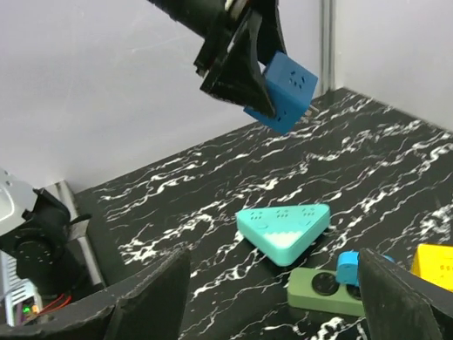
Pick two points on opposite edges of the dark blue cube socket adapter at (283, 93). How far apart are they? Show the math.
Real span ≈ 7.9 cm
Edges: (265, 125), (300, 65)
Span in pixels = sqrt((300 - 265)^2 + (125 - 65)^2) = 69 px
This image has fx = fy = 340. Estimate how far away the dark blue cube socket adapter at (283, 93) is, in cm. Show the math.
Depth = focal length * real span / span in pixels = 340 * 7.9 / 69 = 38.9 cm
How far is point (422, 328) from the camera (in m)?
0.083
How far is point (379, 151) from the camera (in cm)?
71.2
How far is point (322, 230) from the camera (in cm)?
54.3
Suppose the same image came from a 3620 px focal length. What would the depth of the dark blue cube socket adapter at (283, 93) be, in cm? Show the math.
Depth = focal length * real span / span in pixels = 3620 * 7.9 / 69 = 414.5 cm
